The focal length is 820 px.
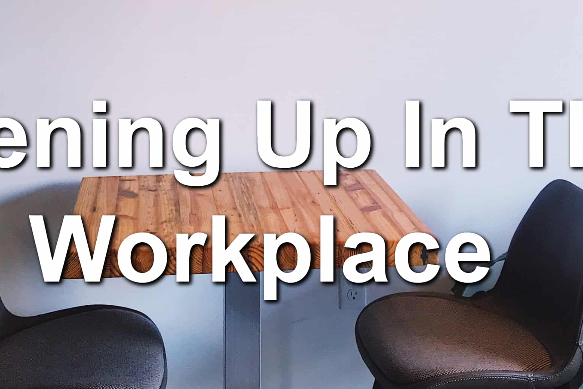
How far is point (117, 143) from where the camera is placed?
2.10 meters

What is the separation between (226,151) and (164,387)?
26.8 inches

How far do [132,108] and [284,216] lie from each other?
60cm

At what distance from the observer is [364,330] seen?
1.93 meters

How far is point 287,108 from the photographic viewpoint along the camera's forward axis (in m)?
2.15

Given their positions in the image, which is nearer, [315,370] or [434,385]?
[434,385]

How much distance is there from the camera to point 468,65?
7.22 ft

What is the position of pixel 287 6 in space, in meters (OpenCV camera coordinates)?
(-0.01, -0.48, 2.09)

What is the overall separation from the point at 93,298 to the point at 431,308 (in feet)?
2.90

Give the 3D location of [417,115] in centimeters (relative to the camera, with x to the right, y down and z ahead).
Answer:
(34, -21, 220)

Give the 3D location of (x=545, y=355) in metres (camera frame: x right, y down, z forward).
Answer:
(0.56, 0.35, 1.82)

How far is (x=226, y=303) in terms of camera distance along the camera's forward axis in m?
1.71

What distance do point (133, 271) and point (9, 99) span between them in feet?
2.50

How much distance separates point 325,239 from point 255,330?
0.29 metres

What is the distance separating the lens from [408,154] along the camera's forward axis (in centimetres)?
222

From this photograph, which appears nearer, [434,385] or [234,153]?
[434,385]

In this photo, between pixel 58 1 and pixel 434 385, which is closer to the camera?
pixel 434 385

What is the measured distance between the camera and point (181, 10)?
6.73ft

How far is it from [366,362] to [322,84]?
729 mm

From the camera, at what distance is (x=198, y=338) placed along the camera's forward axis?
7.31 feet

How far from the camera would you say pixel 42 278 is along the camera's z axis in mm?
2138
